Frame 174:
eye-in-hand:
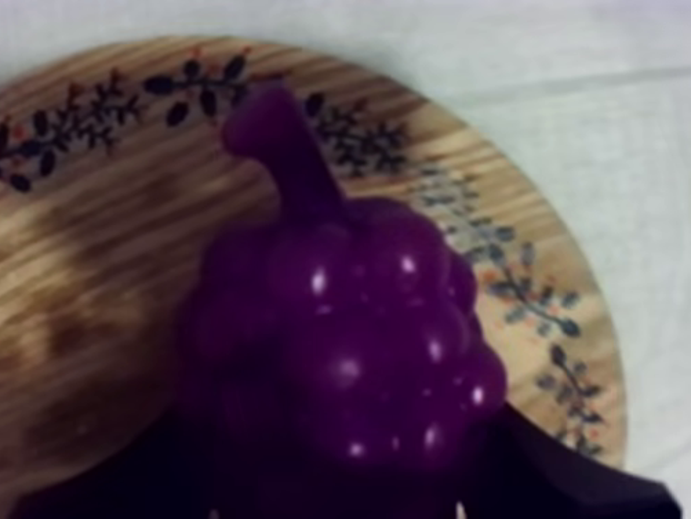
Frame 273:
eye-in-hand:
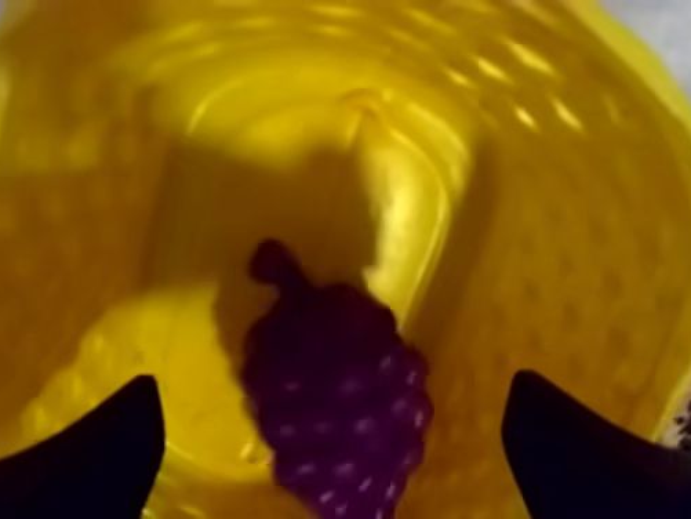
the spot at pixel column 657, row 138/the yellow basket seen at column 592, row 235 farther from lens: The yellow basket seen at column 592, row 235.
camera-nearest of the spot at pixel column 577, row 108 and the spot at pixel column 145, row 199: The spot at pixel column 577, row 108.
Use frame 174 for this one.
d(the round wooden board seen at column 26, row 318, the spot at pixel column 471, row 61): 17 centimetres.
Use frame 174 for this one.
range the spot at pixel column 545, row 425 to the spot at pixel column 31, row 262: 18 centimetres.
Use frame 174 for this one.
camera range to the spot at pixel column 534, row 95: 18 centimetres.
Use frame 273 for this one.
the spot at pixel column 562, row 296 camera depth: 17 centimetres.
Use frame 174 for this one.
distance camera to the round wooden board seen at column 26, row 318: 15 centimetres.
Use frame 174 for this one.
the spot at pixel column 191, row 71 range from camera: 14 centimetres.
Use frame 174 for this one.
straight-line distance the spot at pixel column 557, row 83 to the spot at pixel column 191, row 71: 13 centimetres.
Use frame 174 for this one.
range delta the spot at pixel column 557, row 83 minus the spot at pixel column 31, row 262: 3 centimetres.
